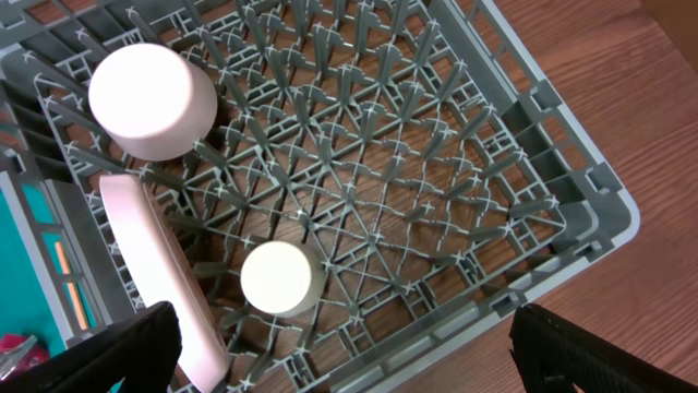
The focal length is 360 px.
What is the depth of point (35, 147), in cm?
36.7
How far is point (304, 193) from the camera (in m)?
0.409
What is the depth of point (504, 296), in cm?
32.3
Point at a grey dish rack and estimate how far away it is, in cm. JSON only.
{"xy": [449, 159], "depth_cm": 40.4}
